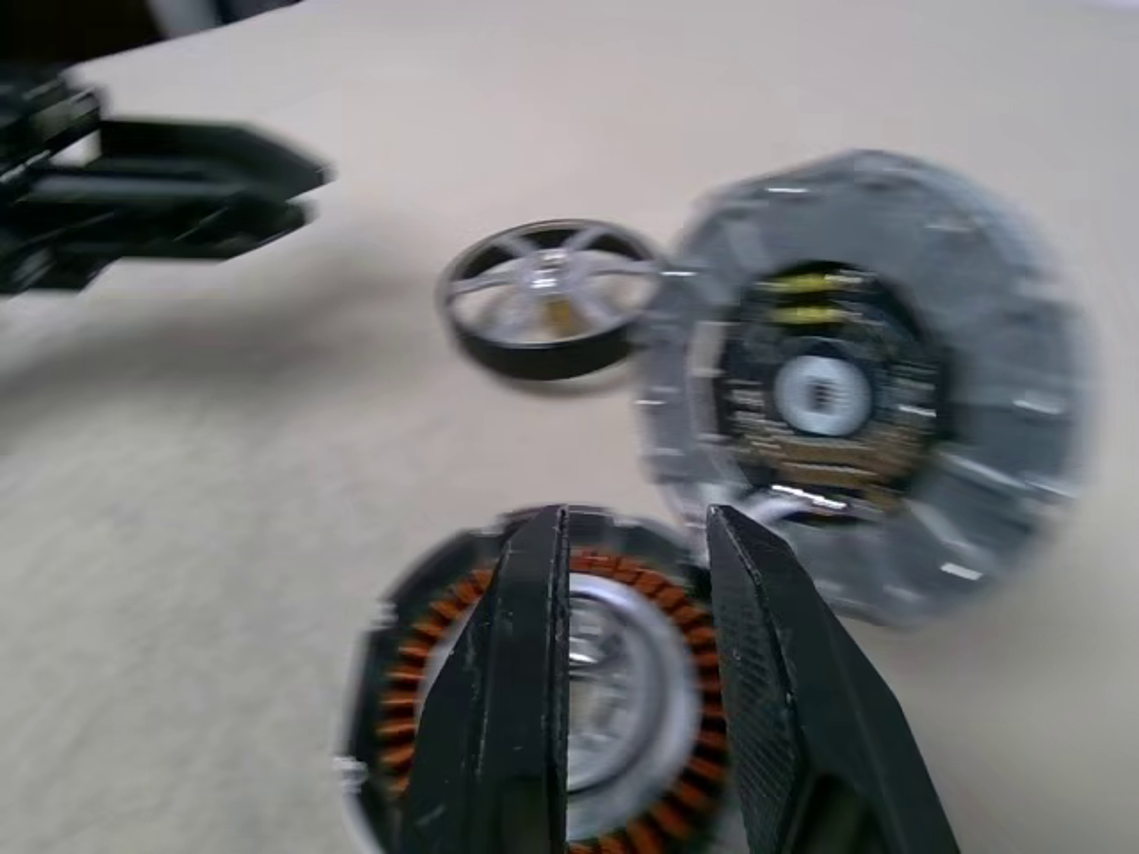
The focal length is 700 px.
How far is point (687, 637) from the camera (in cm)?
15.1
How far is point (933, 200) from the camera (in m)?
0.11
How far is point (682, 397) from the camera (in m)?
0.16
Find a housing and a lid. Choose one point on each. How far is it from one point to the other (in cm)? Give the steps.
Housing: pixel (369, 691), depth ≈ 14.8 cm
Lid: pixel (856, 383), depth ≈ 13.0 cm
Gap in the image plane ≈ 11.5 cm
Depth gap = 14.8 − 13.0 = 1.8 cm
Total distance = √(gap in the image plane² + depth gap²) = √(11.5² + 1.8²) = 11.6 cm
